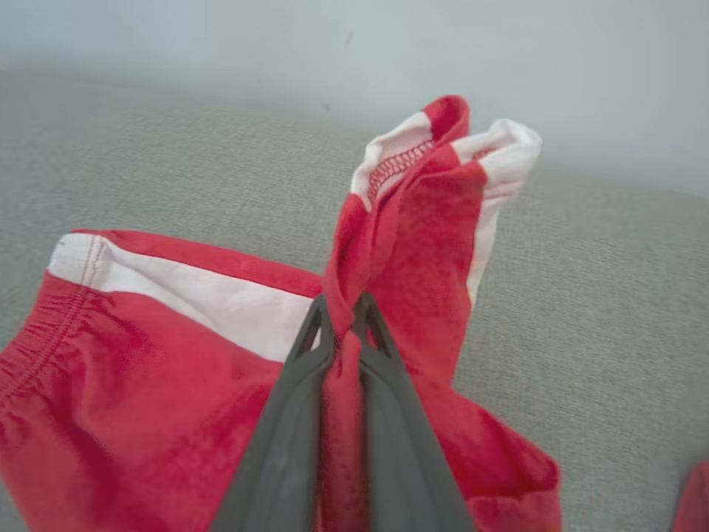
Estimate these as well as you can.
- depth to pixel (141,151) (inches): 11.4
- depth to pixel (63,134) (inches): 11.9
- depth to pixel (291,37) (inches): 16.1
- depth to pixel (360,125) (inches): 18.5
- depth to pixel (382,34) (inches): 15.1
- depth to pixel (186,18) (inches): 16.4
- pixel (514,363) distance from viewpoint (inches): 7.7
